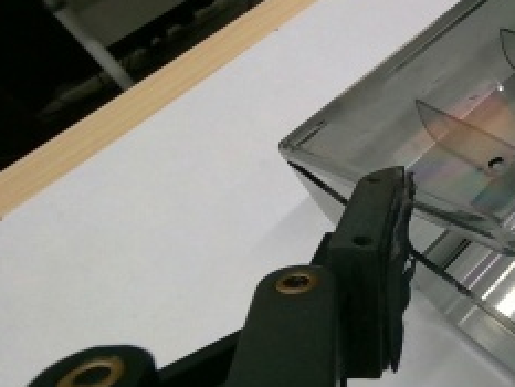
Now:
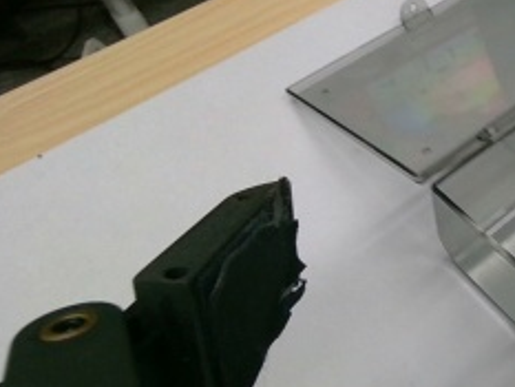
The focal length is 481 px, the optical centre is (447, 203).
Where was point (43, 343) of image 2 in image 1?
on the gripper
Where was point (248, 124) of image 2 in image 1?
[176, 155]
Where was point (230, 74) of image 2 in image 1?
[165, 117]
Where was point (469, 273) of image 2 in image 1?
hidden
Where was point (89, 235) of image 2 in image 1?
[36, 273]
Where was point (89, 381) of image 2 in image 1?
on the gripper
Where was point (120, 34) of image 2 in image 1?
hidden
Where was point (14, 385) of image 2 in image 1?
on the gripper
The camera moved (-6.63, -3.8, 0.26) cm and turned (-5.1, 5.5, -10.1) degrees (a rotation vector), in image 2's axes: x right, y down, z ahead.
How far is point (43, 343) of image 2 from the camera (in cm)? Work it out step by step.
Match in image 1: it moves with the camera, so can't triangulate
Depth by eye ≈ 6.1 cm
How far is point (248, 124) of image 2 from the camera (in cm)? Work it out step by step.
Match in image 1: (176, 155)
Lens distortion: small
Without the rotation = (176, 155) rotated by (5.1, -5.5, 10.1) degrees = (124, 52)
Disparity in x = 124 - 248 = -124 px
Pixels from centre = 124 - 447 = -323 px
Depth = (focal length · move right - pixels from centre · move ahead) / disparity = (481 · (-6.63) - (-323) · 0.26) / (-124) = (-3189.03 - (-83.98)) / (-124) = -3105.05 / (-124) = 25.0 cm
